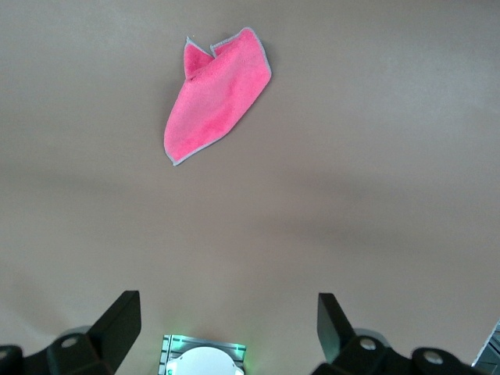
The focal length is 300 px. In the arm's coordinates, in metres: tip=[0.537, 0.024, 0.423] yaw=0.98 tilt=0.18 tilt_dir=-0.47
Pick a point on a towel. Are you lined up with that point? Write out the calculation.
Towel: pixel (215, 97)
Where the gripper would land: (238, 154)
Offset right in the picture ≈ -0.036 m
Offset up in the picture ≈ 0.106 m
Picture right, in the arm's axes = (cos(yaw), sin(yaw)) = (cos(0.98), sin(0.98)) = (0.557, 0.830)
Picture up, in the arm's axes = (-sin(yaw), cos(yaw)) = (-0.830, 0.557)
Move = offset right × picture right + offset up × picture up = -0.036 × (0.557, 0.830) + 0.106 × (-0.830, 0.557) = (-0.108, 0.029) m
Target = tip + move = (0.537, 0.024) + (-0.108, 0.029) = (0.429, 0.053) m
Distance to move = √((-0.108)² + 0.029²) = 0.112 m
Lined up (within 0.02 m)? 0.112 ≥ 0.02, so no
